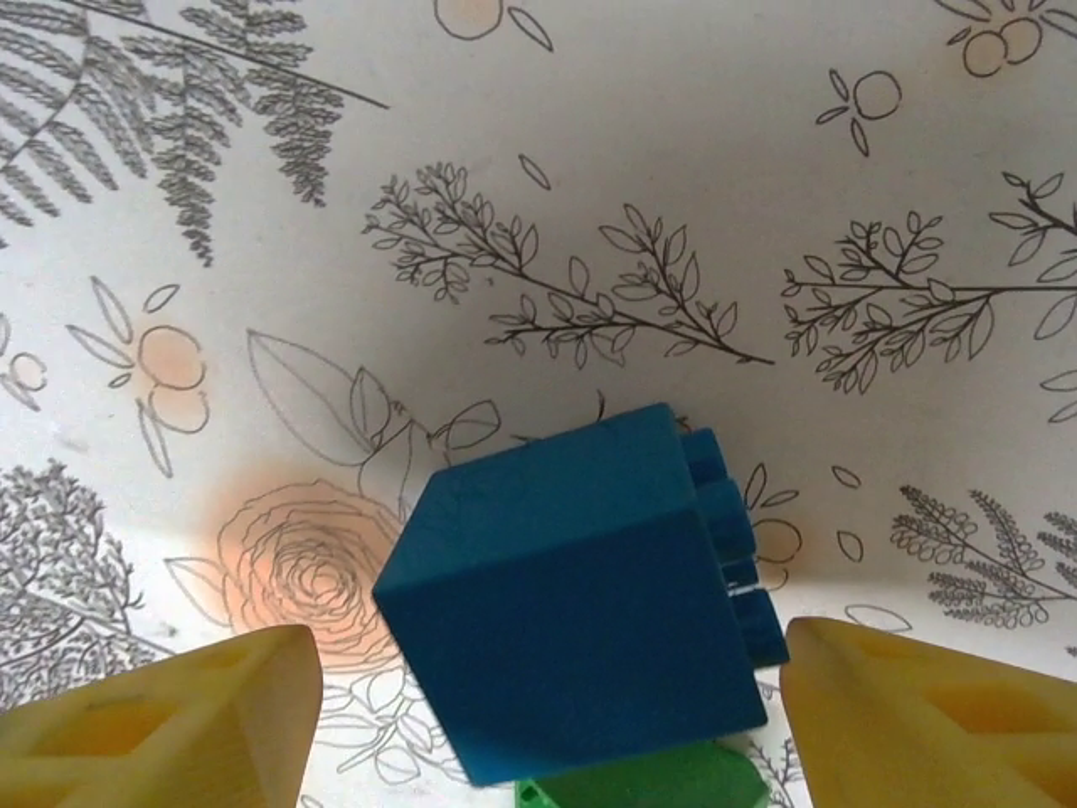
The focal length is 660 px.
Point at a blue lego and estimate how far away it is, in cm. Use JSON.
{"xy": [581, 618], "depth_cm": 7.3}
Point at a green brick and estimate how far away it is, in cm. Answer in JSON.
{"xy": [700, 775], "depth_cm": 10.6}
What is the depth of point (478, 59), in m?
0.08
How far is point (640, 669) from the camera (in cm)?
7.5
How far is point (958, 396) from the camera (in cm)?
9.3
